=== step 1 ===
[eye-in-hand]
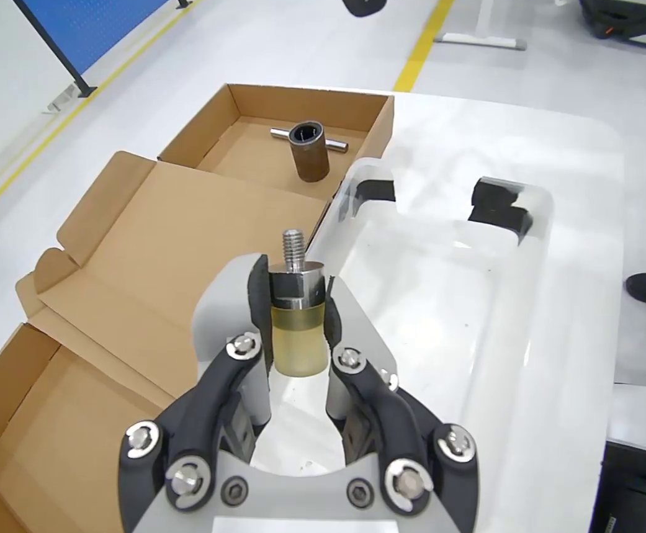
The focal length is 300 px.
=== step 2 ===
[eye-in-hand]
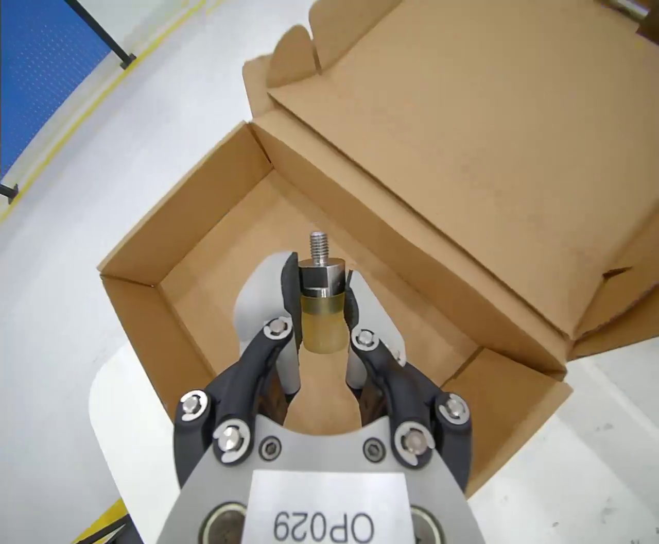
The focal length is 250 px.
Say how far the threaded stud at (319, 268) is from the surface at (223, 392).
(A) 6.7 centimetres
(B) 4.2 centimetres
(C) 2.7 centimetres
(A) 6.7 centimetres
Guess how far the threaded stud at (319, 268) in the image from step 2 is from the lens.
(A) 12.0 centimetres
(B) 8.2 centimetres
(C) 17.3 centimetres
(A) 12.0 centimetres
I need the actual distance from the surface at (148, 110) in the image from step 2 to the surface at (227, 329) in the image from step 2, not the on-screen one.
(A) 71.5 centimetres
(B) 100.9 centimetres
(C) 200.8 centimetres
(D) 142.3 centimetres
(C) 200.8 centimetres
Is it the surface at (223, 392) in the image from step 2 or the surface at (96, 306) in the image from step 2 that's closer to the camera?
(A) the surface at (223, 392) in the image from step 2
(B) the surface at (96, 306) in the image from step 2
(A) the surface at (223, 392) in the image from step 2
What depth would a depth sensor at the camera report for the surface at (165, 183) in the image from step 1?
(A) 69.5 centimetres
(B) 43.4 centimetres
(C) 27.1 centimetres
(B) 43.4 centimetres
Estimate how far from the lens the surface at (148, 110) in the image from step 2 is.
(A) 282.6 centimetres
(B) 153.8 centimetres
(B) 153.8 centimetres
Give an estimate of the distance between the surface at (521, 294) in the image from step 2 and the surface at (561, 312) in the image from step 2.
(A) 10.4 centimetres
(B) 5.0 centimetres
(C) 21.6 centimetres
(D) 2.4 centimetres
(D) 2.4 centimetres
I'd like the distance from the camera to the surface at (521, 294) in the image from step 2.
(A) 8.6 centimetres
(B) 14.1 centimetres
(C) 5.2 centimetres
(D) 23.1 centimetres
(B) 14.1 centimetres
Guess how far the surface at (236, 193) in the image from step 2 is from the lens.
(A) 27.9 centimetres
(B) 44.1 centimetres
(A) 27.9 centimetres
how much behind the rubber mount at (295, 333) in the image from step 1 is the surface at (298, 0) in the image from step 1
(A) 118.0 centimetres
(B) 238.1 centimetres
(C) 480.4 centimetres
(B) 238.1 centimetres
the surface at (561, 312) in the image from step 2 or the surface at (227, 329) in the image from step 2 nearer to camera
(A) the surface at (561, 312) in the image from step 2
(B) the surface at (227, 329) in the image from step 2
(A) the surface at (561, 312) in the image from step 2
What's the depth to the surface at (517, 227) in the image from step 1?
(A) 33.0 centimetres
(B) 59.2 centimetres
(A) 33.0 centimetres
